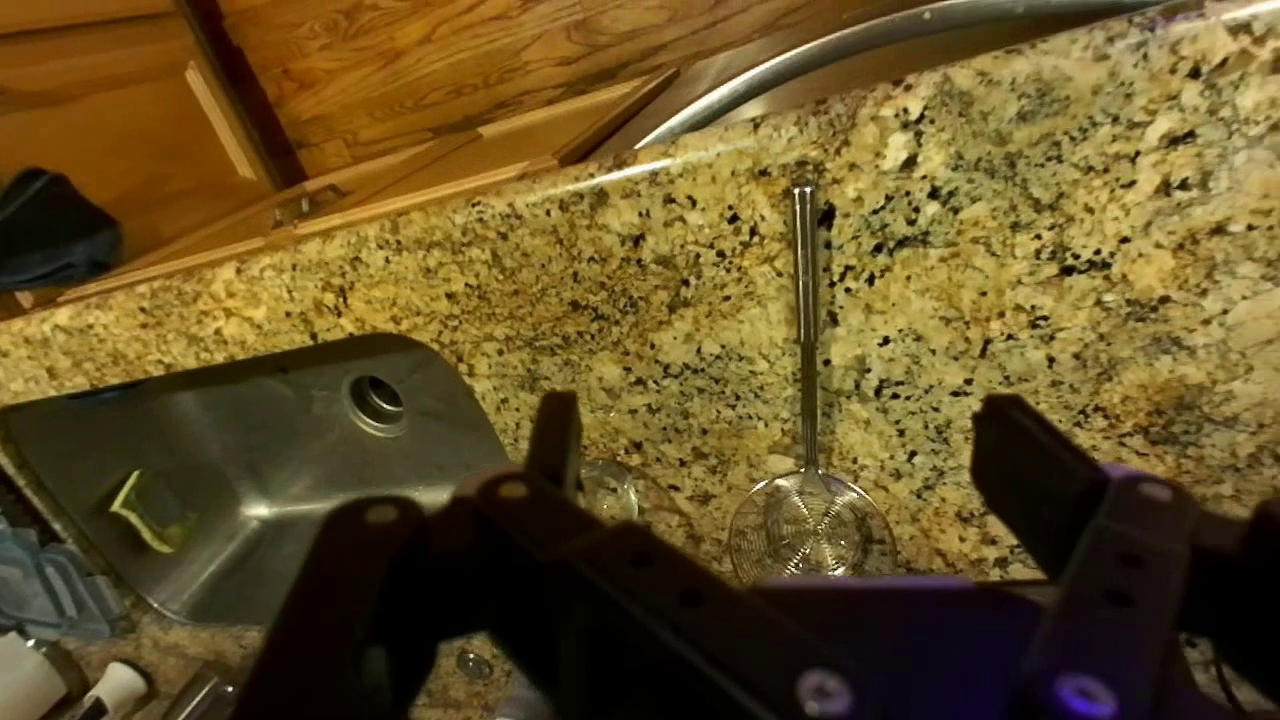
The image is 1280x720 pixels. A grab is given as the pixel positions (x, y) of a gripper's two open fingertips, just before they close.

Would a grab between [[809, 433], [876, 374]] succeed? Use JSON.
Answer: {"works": false, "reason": "finger_hits_object"}

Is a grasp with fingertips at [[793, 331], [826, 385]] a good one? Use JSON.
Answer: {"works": false, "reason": "finger_hits_object"}

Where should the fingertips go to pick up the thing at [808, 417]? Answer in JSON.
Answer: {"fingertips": [[786, 338], [833, 338]]}

